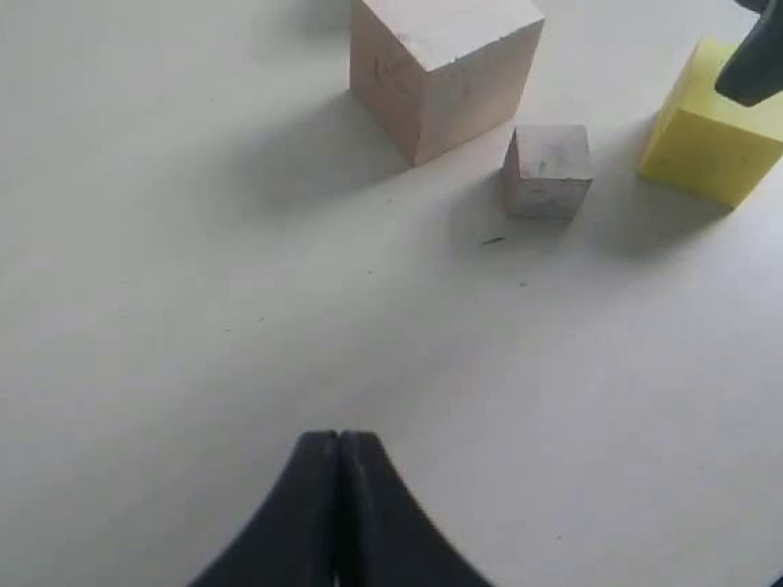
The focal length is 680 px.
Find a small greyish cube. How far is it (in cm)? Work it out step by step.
Position in the image: (548, 169)
Edges: (547, 125), (547, 219)
Size in the image = 219 − 125 = 94 px
Actual size ≈ 5.4 cm
Depth = focal length × actual size / size in the image = 680 × 5.4 / 94 = 39.1 cm
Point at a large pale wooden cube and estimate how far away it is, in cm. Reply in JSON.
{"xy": [444, 71], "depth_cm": 36.8}
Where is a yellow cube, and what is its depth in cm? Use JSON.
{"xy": [714, 123], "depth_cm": 37.3}
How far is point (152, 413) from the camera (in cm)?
36.1
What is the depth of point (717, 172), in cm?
39.8
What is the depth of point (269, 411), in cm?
36.0
